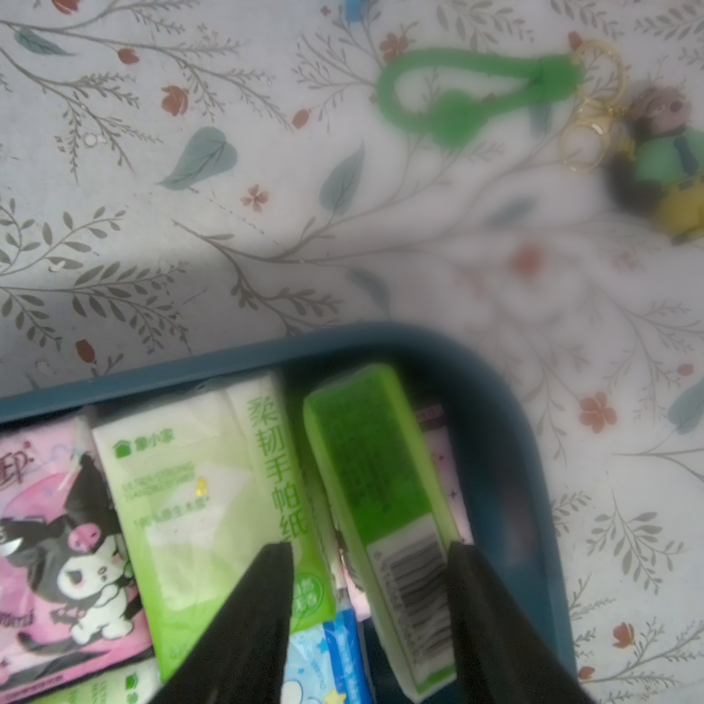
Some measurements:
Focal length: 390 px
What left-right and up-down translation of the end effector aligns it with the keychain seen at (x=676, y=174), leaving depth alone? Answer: 5.2 inches right, 2.9 inches up
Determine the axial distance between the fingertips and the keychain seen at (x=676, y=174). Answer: 4.8 inches
